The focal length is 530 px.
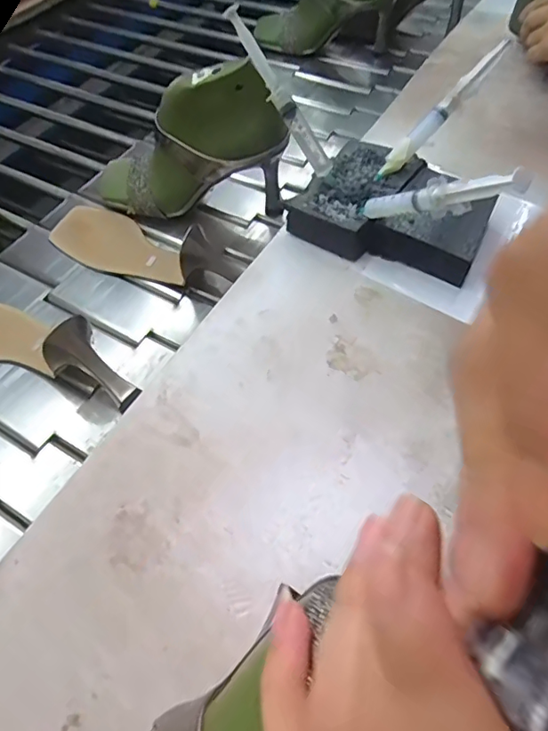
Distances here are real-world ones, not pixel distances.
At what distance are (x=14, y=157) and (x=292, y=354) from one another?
55.4cm

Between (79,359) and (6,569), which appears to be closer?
(6,569)

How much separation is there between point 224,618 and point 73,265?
408 millimetres

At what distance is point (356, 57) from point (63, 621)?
0.864 meters

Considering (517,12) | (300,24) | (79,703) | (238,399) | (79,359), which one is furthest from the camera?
(300,24)

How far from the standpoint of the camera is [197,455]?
14.78 inches

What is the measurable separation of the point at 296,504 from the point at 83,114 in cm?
68.4

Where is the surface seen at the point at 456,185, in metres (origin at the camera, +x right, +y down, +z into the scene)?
(0.127, -0.125, 0.366)

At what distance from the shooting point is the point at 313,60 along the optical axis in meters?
0.829

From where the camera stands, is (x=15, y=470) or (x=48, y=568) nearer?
(x=48, y=568)

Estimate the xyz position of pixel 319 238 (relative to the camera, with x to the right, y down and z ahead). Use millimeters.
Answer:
(42, -115, 479)

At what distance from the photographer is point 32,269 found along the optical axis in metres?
0.581

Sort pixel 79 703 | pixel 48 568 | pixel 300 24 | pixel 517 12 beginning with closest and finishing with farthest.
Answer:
pixel 79 703, pixel 48 568, pixel 517 12, pixel 300 24

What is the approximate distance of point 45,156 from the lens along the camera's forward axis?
725 millimetres

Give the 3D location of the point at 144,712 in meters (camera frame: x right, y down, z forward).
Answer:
(-0.068, 0.184, 0.289)

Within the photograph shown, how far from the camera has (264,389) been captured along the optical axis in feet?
1.319

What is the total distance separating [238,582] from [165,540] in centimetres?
5.4

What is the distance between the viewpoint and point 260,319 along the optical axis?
44.3 centimetres

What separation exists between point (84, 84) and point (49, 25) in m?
0.227

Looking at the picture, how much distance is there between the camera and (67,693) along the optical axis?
30.0 centimetres

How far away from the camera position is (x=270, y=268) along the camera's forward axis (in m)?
0.484

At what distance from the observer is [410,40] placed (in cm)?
84.0

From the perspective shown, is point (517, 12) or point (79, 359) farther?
point (517, 12)
